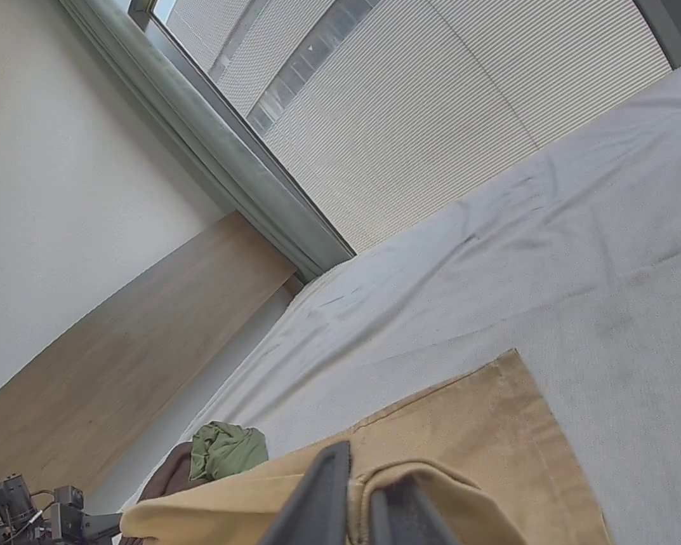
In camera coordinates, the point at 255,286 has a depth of 134 cm.
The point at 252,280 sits 134 cm from the camera.
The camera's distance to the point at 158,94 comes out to 122 cm.
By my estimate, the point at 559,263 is 36 cm from the camera.
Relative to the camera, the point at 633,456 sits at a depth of 14 cm.
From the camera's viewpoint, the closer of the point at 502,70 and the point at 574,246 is the point at 574,246.
